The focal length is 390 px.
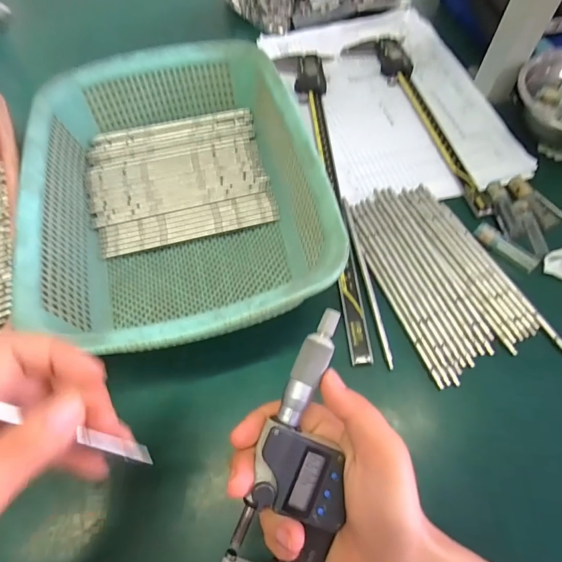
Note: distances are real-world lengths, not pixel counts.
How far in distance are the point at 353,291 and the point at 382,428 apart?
0.142m

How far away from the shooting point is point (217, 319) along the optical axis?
235mm

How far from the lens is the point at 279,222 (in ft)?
1.181

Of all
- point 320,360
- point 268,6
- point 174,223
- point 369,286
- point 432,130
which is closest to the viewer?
point 320,360

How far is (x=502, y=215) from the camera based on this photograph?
1.174ft

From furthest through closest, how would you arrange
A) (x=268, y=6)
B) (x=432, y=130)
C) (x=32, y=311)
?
(x=268, y=6)
(x=432, y=130)
(x=32, y=311)

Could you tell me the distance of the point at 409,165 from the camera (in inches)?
15.42

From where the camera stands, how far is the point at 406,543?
18.6cm

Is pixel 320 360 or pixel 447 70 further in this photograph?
pixel 447 70

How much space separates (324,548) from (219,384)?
0.138 m

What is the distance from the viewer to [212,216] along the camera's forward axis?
1.189ft

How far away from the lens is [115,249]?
1.149 feet

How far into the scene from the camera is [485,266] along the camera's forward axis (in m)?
0.335

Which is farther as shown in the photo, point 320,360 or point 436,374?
point 436,374

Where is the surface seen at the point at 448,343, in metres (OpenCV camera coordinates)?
(0.129, 0.048, 0.302)

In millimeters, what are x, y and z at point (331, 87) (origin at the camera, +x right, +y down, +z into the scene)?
(58, -221, 447)

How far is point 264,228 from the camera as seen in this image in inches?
14.21

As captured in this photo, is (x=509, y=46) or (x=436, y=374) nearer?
(x=436, y=374)

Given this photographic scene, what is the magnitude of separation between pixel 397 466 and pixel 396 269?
0.582ft

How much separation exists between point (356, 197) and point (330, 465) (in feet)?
0.800

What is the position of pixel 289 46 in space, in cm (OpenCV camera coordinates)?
(1.1, -28.7, 48.0)

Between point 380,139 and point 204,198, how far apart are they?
0.634 feet

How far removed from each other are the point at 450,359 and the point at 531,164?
0.218 meters
